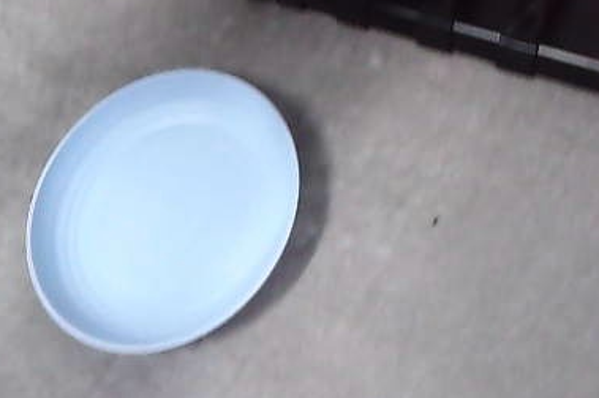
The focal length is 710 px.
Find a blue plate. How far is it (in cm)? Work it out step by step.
Position in the image: (166, 196)
Opposite edges: (54, 319), (271, 103)
Apparent span = √((271 - 54)² + (319 - 103)²) = 306 px
True span ≈ 20.1 cm
Depth = focal length · true span / apparent span = 710 · 20.1 / 306 = 46.6 cm
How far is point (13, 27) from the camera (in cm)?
60.8
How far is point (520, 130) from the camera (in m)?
0.425
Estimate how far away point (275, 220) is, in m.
0.458
